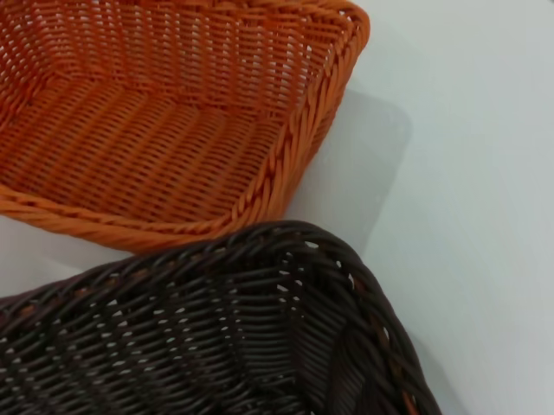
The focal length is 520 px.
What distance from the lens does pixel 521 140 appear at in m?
0.368

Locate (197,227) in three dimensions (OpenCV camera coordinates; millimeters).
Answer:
(-38, 8, 232)

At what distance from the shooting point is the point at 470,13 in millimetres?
463

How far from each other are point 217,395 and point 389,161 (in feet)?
0.647

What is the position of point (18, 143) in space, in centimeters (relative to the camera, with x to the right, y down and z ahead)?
(-19.1, -4.8, 38.4)

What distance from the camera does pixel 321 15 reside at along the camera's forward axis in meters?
0.318

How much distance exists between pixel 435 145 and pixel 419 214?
6.4 centimetres

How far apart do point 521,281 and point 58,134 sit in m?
0.326

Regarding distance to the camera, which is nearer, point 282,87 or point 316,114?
point 316,114

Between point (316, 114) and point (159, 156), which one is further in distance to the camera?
point (159, 156)

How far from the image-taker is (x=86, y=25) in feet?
1.297

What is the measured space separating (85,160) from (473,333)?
0.902 ft

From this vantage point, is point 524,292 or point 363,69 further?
point 363,69

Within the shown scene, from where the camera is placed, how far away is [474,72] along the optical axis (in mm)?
415

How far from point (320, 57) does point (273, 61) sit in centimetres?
3.8

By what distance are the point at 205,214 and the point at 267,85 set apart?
0.335ft

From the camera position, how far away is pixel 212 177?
0.353 meters

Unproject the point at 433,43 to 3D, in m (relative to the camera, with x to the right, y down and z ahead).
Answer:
(0.125, -0.138, 0.441)

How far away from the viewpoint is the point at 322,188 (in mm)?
354

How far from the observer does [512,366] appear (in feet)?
0.897

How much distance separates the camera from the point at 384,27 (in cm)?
45.9
